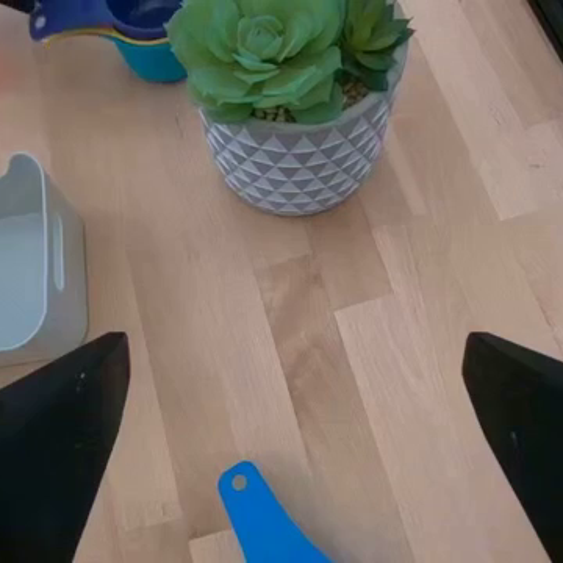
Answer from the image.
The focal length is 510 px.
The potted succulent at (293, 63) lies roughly 8 inches from the fingertips.
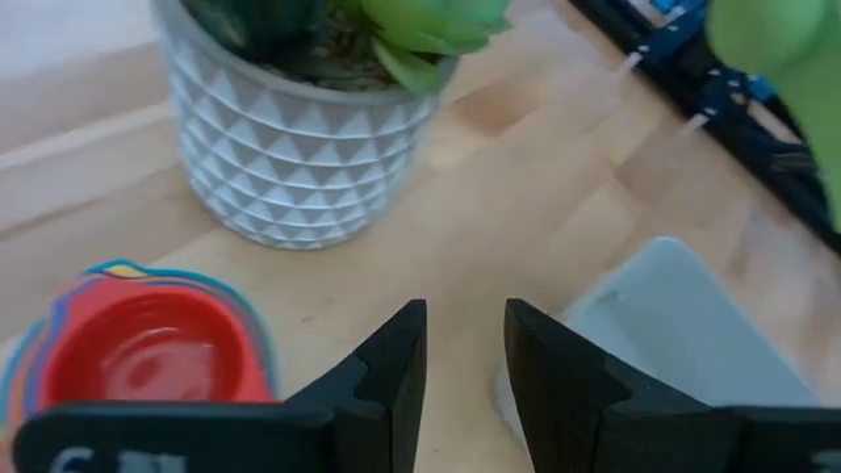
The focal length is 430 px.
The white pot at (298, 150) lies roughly 4 inches from the fingertips.
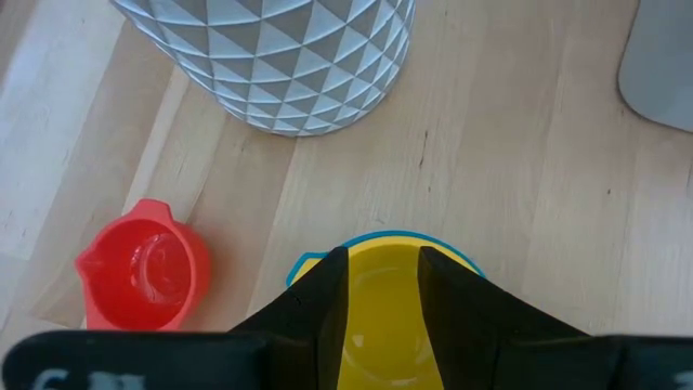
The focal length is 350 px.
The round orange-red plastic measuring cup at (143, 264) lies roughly 6 inches from the fingertips.
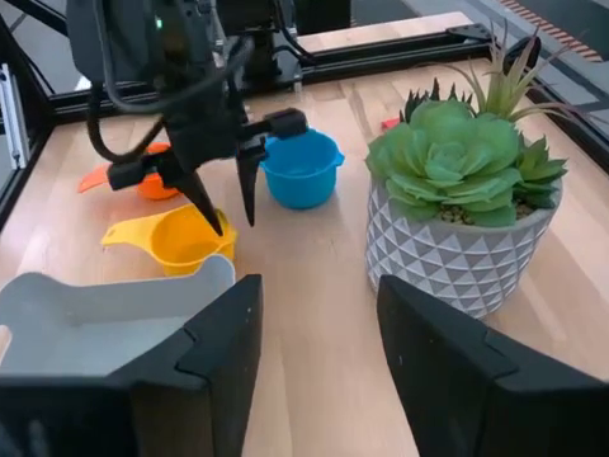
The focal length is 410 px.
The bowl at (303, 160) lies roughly 15 inches from the fingertips.
